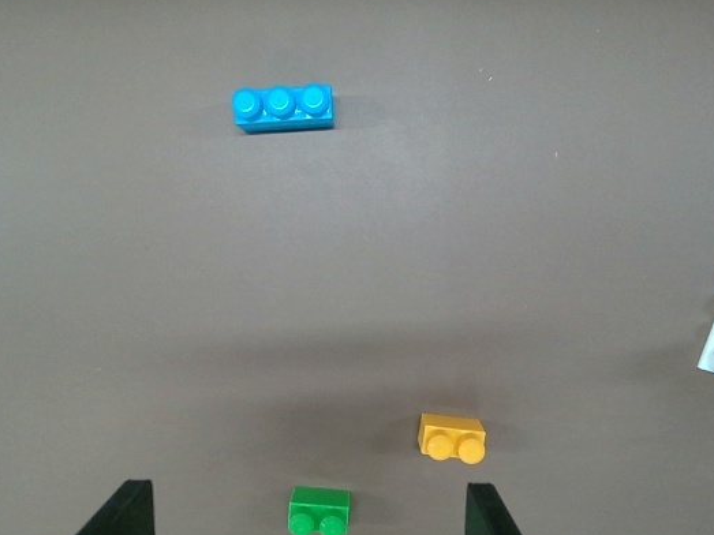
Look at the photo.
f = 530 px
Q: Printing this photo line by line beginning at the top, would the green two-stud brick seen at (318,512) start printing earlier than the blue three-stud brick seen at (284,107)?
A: no
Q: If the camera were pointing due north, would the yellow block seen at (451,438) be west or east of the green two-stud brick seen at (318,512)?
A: east
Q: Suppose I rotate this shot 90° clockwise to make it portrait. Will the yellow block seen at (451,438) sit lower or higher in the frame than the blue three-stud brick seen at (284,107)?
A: lower
